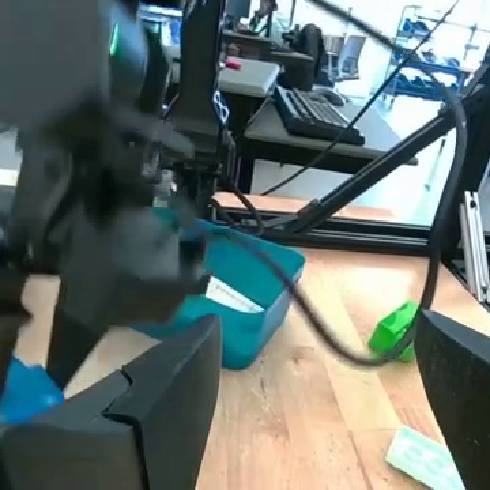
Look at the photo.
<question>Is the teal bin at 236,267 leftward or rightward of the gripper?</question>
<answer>left</answer>
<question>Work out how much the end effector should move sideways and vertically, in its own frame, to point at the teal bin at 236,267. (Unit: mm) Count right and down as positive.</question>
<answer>-51, 120</answer>
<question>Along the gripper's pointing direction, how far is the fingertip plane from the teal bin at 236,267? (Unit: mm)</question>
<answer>332</answer>
